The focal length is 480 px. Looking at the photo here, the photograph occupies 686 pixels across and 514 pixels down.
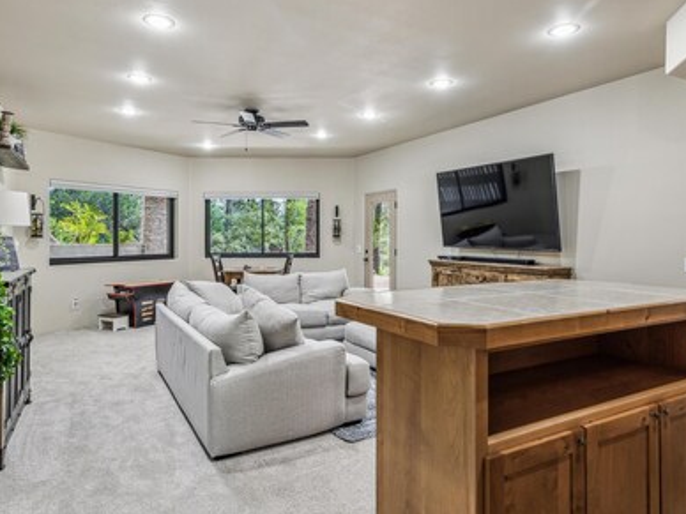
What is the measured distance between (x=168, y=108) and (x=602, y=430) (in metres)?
4.94

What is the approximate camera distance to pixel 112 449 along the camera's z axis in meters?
3.02

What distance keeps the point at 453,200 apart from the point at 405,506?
15.7ft

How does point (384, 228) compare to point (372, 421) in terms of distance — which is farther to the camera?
point (384, 228)

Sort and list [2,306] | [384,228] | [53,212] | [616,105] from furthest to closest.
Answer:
[384,228], [53,212], [616,105], [2,306]

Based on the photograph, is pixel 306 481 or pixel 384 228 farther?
pixel 384 228

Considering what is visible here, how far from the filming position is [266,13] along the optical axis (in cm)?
289

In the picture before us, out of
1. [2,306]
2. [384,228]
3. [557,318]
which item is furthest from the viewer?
[384,228]

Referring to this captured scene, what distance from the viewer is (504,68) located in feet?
12.8

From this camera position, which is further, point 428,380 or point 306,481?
point 306,481

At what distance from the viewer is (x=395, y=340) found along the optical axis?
1.67 metres

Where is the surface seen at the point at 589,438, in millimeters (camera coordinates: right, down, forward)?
(796, 582, 1588)

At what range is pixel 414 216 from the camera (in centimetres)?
703

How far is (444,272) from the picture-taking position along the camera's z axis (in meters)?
6.06

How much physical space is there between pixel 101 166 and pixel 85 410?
4.40 metres

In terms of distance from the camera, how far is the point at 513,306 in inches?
64.6

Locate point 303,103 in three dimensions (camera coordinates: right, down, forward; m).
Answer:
(-0.42, -1.64, 4.95)

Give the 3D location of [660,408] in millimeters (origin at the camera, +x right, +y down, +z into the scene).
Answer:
(1146, 543, 1771)

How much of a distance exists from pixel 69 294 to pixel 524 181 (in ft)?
20.0

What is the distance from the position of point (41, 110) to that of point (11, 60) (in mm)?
1653

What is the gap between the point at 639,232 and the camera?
416cm

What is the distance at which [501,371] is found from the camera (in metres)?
1.97

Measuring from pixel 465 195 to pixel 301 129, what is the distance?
90.0 inches
